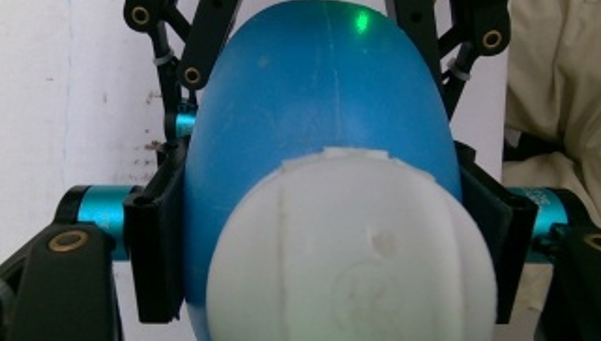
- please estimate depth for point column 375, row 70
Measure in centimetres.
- About 7.9 centimetres from the camera.
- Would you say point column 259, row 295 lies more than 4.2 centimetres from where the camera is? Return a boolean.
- true
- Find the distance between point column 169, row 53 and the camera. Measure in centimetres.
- The depth is 13.0 centimetres.
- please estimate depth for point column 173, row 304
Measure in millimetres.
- 84 millimetres.
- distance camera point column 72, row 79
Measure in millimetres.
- It's 260 millimetres away.
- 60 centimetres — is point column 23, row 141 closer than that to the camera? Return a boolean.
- true
